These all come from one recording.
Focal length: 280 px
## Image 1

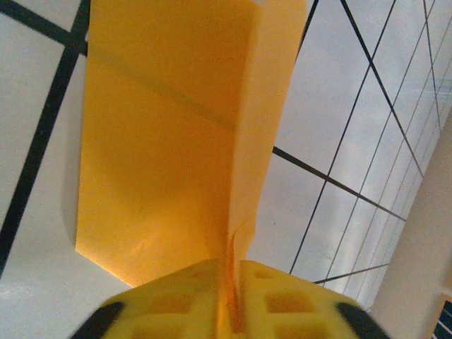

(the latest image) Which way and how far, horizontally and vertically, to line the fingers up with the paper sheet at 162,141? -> Left 24 millimetres, then up 37 millimetres
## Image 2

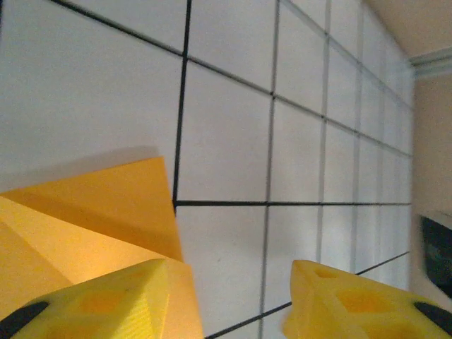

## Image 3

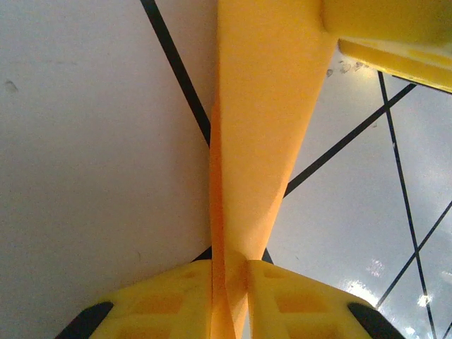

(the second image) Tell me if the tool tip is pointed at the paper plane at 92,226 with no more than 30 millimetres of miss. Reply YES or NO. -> NO
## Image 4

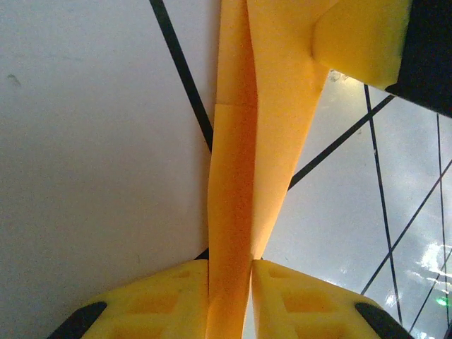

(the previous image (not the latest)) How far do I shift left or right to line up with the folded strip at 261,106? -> Right 10 millimetres
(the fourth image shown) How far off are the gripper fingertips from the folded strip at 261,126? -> 50 millimetres
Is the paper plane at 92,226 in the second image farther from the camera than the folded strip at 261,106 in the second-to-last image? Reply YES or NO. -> YES
